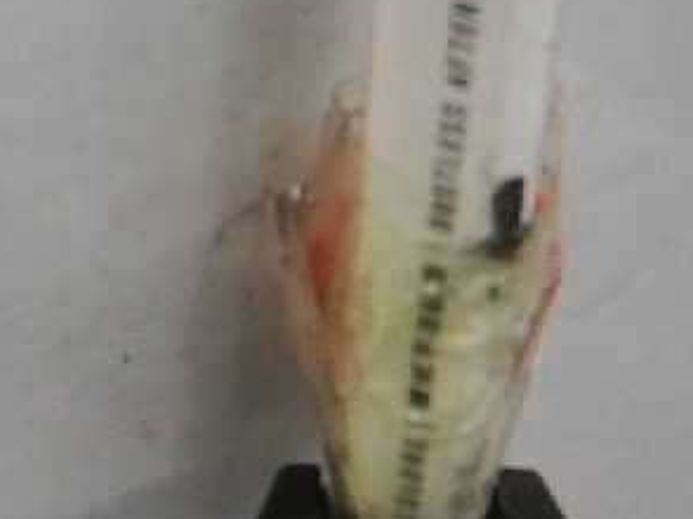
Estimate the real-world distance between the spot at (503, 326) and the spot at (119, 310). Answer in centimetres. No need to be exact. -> The distance is about 4 cm.
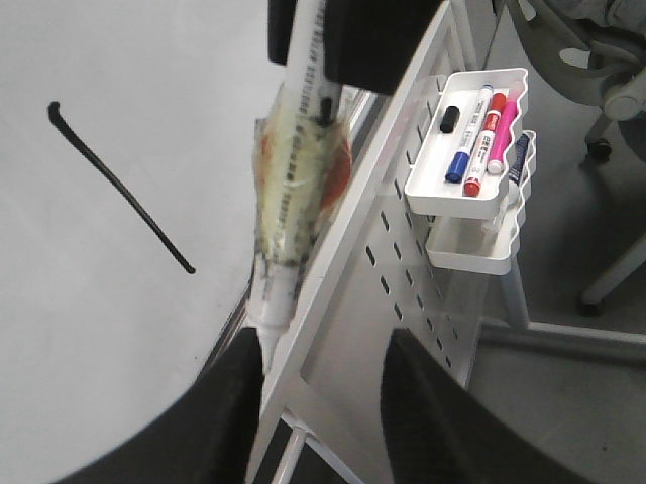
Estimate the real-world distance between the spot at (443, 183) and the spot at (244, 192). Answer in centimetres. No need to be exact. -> The distance is about 28 cm.
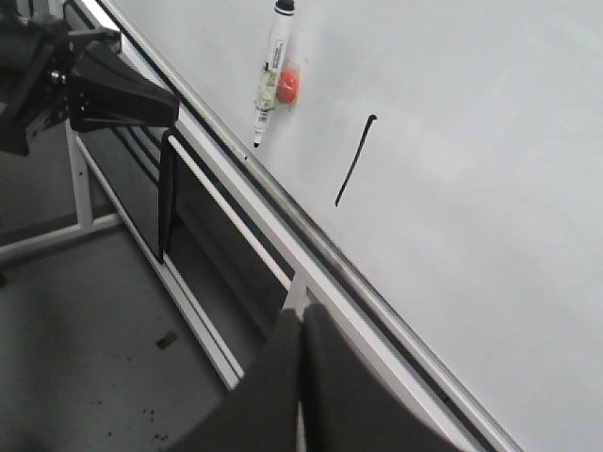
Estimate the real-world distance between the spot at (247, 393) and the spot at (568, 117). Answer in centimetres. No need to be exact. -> The distance is about 23 cm.
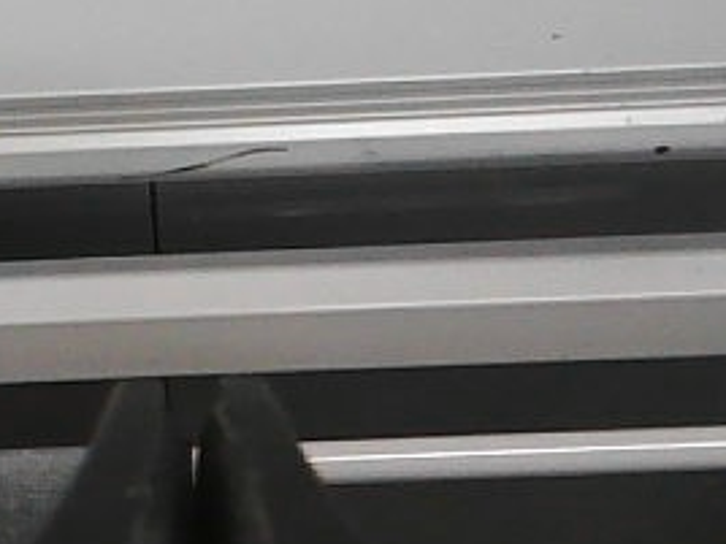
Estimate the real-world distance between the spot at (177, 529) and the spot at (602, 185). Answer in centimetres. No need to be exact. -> The distance is about 21 cm.
